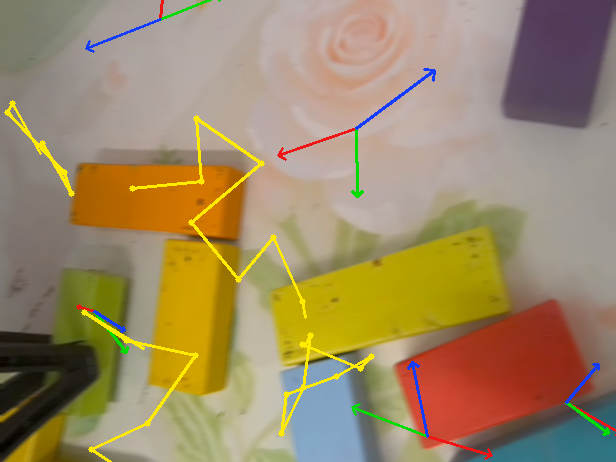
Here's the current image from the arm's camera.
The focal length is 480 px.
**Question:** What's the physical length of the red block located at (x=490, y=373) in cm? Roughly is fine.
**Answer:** 6 cm.

